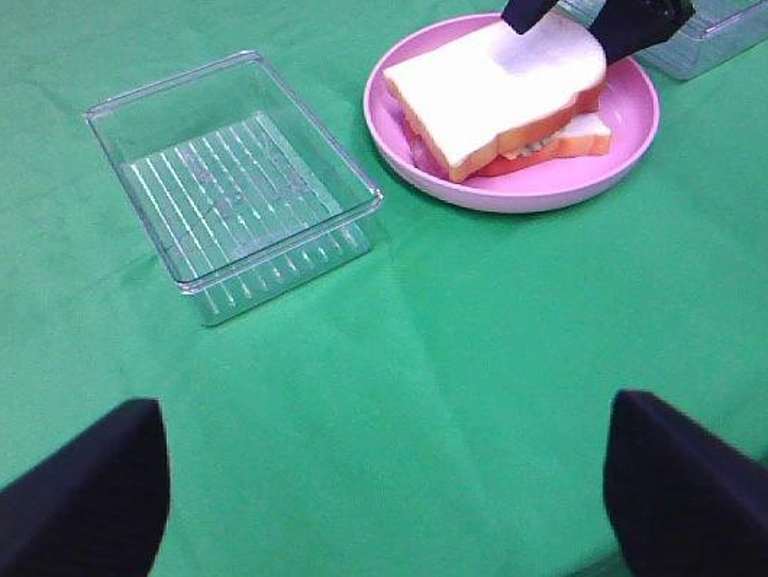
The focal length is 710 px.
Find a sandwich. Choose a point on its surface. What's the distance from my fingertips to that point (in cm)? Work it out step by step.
Where the fingertips would meet: at (383, 444), depth ≈ 12.1 cm
Sandwich: at (500, 100), depth ≈ 49.1 cm
Forward = object depth − fingertip depth = 49.1 − 12.1 = 37.0 cm
Right of the fingertips ≈ 8.0 cm
Down from the fingertips ≈ -13.9 cm
Distance = √(forward² + right² + down²) = √(37.0² + 8.0² + (-13.9)²) = 40.3 cm
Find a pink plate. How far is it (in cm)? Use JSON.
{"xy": [568, 180], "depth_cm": 49.9}
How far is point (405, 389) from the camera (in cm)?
40.3
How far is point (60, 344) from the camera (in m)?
0.431
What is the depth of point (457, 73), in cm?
51.2
